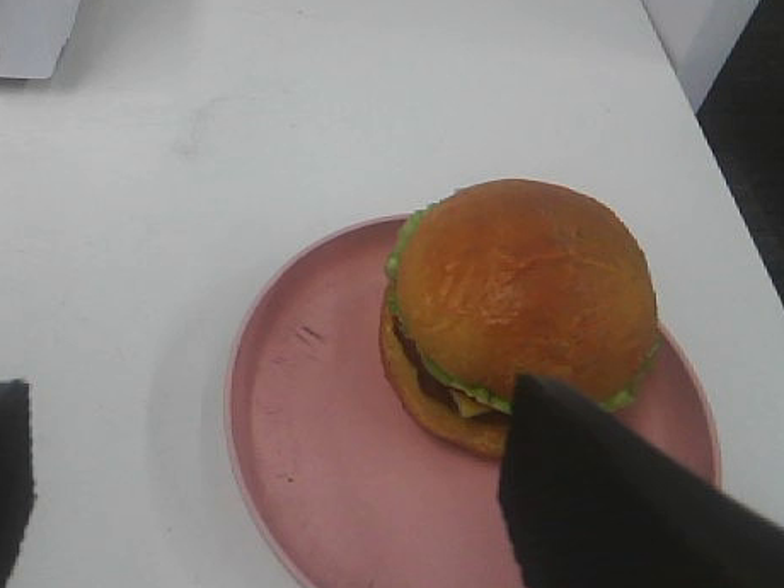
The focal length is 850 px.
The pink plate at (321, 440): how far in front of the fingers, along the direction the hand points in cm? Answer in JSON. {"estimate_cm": 20.6}
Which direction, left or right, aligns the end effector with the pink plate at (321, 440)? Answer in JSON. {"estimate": "right"}
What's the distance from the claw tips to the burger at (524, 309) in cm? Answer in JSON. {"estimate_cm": 21.0}
